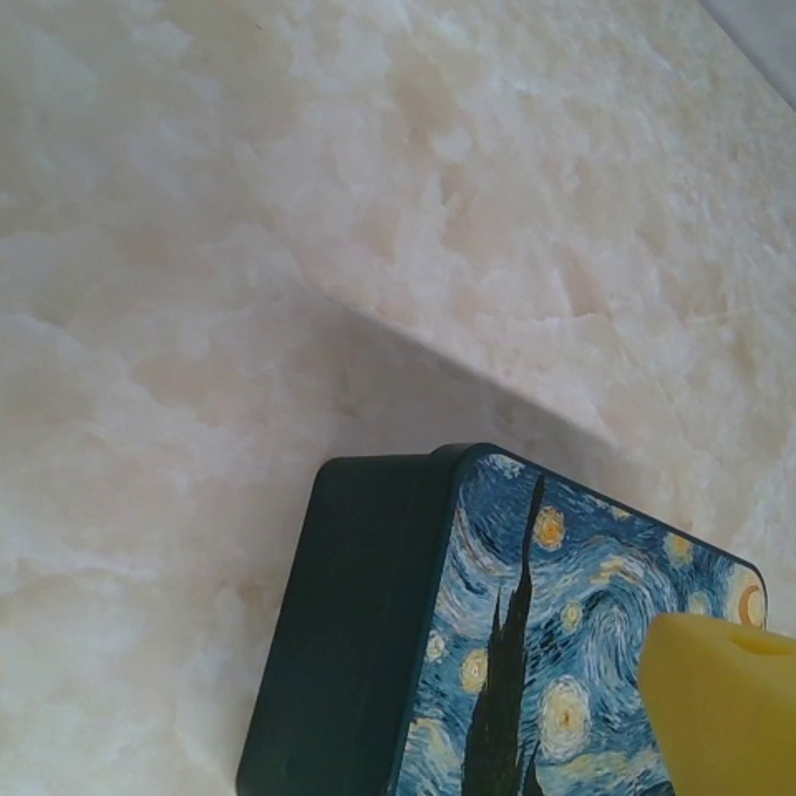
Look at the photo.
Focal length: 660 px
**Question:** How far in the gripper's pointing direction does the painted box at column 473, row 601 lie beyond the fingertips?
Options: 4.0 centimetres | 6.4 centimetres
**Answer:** 6.4 centimetres

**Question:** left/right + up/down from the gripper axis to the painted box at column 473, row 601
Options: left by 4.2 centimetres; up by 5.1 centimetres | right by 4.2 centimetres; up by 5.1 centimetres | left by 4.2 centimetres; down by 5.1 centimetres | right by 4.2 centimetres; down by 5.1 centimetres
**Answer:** right by 4.2 centimetres; down by 5.1 centimetres

